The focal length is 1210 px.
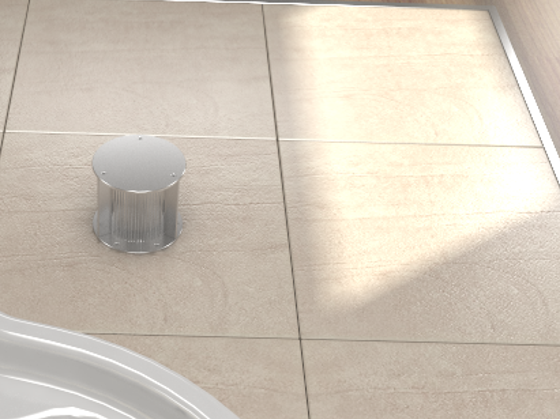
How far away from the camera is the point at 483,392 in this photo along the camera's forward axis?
1.79 metres

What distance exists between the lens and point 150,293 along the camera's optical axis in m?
1.88

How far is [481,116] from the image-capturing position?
7.65 ft

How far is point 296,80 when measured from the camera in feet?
7.78

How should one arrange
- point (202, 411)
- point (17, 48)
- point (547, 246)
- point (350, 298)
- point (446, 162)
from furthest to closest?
1. point (17, 48)
2. point (446, 162)
3. point (547, 246)
4. point (350, 298)
5. point (202, 411)

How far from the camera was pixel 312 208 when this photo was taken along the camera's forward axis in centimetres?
207

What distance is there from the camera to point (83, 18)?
2.49 m

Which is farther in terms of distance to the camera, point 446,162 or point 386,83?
point 386,83

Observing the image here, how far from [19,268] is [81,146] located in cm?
34

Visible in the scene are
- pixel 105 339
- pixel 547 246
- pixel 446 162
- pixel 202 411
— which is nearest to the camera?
pixel 202 411

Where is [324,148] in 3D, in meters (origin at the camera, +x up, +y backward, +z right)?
(0.11, -2.21, 0.08)

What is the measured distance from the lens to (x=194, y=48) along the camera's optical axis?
243 centimetres

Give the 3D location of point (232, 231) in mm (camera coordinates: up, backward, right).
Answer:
(-37, -2008, -80)

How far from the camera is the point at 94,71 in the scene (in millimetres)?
2338

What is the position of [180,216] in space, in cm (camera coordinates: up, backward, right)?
(-1, -202, -17)

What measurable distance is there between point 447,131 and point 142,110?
1.87 feet

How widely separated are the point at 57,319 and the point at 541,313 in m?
0.75

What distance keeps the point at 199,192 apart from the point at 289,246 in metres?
0.19

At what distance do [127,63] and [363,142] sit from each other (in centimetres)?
50

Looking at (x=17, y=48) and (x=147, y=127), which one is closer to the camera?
(x=147, y=127)

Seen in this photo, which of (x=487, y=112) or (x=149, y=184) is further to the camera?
(x=487, y=112)

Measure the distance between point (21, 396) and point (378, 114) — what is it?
2.98ft

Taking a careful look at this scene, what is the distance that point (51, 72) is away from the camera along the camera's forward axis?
232 cm
